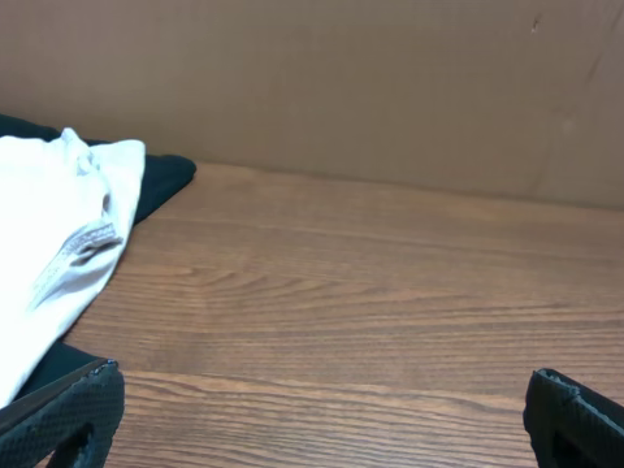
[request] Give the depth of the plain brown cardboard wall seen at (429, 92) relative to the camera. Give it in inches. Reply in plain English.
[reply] Along the camera's viewing axis, the plain brown cardboard wall seen at (429, 92) is 21.6 in out.
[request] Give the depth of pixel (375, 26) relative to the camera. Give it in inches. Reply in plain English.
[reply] Along the camera's viewing axis, pixel (375, 26) is 19.8 in out.
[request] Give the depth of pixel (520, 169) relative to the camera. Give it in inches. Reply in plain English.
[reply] Along the camera's viewing axis, pixel (520, 169) is 24.0 in out.
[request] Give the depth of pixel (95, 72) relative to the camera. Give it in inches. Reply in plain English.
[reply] Along the camera's viewing axis, pixel (95, 72) is 21.6 in out.
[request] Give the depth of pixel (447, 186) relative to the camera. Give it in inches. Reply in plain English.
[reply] Along the camera's viewing axis, pixel (447, 186) is 24.7 in out.
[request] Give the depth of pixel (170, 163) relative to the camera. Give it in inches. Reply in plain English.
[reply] Along the camera's viewing axis, pixel (170, 163) is 21.2 in out.
